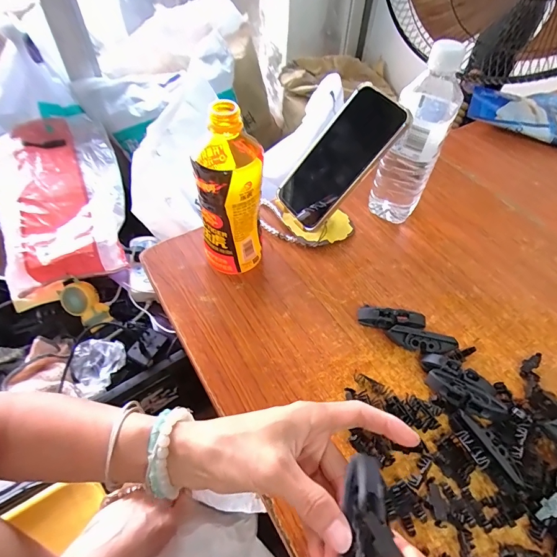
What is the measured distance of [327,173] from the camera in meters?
0.440

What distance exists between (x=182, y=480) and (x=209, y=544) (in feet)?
1.089

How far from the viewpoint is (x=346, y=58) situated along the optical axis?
49.64 inches

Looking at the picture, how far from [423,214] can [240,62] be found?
0.976 meters

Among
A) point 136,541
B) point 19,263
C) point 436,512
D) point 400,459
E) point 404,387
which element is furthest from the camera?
point 19,263

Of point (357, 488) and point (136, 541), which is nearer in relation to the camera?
point (357, 488)

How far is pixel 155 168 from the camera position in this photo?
72.0cm

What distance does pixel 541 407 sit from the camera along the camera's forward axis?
341 mm

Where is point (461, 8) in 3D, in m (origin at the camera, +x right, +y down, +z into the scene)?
(0.268, -0.395, 0.537)

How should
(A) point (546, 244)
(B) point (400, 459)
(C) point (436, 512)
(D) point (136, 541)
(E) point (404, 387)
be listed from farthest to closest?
(A) point (546, 244) → (D) point (136, 541) → (E) point (404, 387) → (B) point (400, 459) → (C) point (436, 512)

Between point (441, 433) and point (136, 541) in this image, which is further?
point (136, 541)

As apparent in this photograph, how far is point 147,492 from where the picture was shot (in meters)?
0.473

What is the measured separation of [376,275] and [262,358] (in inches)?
7.05

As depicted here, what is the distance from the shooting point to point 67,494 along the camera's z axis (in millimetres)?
472

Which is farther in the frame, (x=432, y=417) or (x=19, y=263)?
(x=19, y=263)

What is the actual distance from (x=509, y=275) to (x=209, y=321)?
378mm

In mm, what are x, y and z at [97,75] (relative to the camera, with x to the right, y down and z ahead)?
(-481, -538, 973)

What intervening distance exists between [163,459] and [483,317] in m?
0.369

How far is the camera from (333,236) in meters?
0.485

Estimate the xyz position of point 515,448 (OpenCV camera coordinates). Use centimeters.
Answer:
(20.9, 15.0, 32.3)

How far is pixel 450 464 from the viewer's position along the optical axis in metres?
0.320

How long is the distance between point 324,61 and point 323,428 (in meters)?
1.294

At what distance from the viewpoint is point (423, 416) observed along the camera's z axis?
0.345 meters
